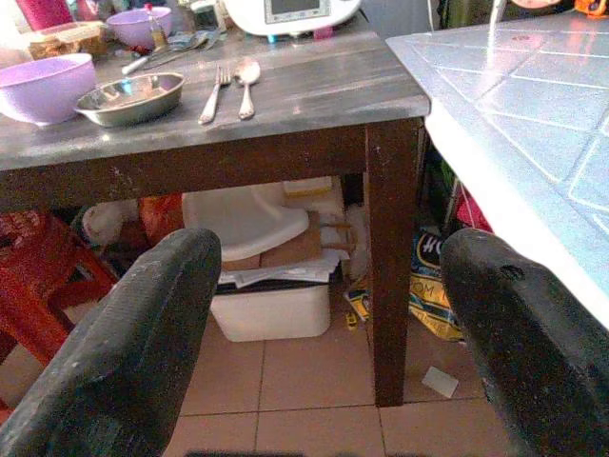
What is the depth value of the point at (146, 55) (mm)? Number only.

773

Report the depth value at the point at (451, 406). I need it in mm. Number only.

824

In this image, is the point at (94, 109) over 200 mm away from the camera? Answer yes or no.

Yes

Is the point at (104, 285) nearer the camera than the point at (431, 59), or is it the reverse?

point at (431, 59)

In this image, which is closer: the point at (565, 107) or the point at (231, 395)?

point at (565, 107)

